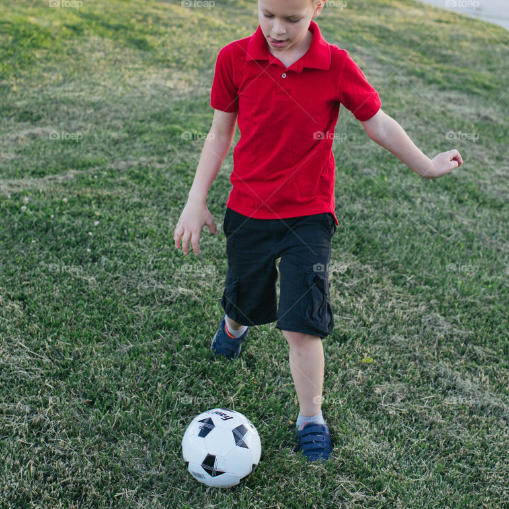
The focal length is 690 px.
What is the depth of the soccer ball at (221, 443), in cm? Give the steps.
Endpoints: (181, 448), (261, 448)
Actual span ≈ 26.1 cm
Span in the image = 261 - 181 = 80 px
Depth = focal length * actual span / span in the image = 690 * 26.1 / 80 = 225.1 cm
